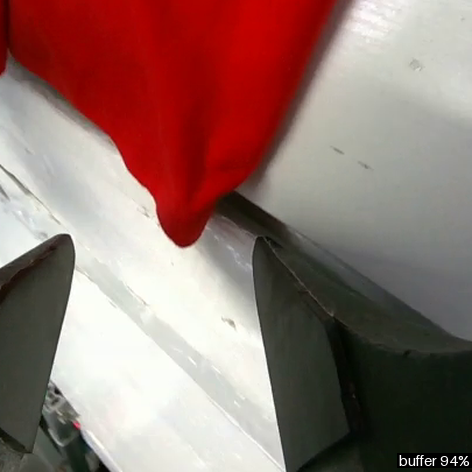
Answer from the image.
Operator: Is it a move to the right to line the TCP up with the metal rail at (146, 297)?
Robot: no
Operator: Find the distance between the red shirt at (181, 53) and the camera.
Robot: 0.13 m
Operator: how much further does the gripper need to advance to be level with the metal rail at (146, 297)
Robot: 0.03 m
